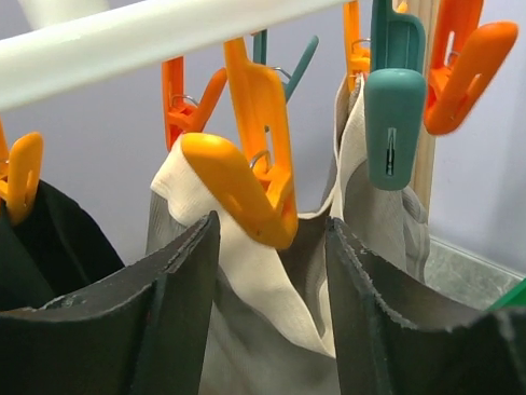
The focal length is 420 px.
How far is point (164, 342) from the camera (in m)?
0.09
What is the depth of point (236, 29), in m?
0.10
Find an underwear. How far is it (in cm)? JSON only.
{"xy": [268, 344], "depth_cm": 25.7}
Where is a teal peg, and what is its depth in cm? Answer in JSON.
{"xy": [393, 120], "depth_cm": 11.8}
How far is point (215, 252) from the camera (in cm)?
13.8
